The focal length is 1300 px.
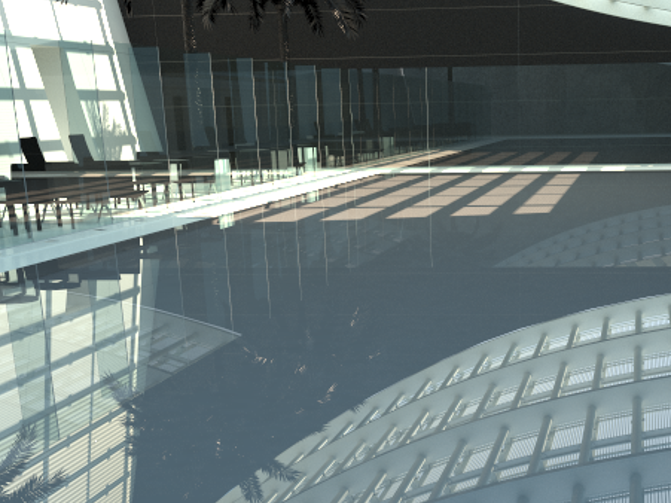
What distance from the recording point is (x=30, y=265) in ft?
53.5

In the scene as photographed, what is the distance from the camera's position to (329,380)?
28.5 ft

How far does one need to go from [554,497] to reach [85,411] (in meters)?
3.35

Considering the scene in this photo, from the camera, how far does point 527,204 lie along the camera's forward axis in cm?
2422

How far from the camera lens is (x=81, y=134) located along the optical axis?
812 inches

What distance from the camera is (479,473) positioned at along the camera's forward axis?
621 cm

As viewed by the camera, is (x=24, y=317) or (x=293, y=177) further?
(x=293, y=177)

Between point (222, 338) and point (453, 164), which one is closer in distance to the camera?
point (222, 338)

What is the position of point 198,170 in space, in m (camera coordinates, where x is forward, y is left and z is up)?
(25.76, 2.50, 1.40)

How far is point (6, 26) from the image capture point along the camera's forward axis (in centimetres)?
3402

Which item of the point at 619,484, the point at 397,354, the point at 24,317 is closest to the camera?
the point at 619,484

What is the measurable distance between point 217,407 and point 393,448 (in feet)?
5.16

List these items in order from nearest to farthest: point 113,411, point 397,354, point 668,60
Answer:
1. point 113,411
2. point 397,354
3. point 668,60

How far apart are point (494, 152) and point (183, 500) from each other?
32961 millimetres

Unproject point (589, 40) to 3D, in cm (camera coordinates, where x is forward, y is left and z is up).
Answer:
(3870, -719, 577)

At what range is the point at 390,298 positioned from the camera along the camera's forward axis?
41.0 ft

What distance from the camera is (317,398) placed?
8.13m

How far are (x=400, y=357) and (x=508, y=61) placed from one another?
30797 millimetres

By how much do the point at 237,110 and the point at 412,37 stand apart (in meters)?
12.6

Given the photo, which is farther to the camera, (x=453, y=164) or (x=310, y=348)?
(x=453, y=164)

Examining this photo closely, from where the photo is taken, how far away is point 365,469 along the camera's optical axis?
6387mm

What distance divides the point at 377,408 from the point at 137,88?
1596cm

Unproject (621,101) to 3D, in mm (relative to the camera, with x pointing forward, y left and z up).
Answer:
(37404, -7875, 4047)
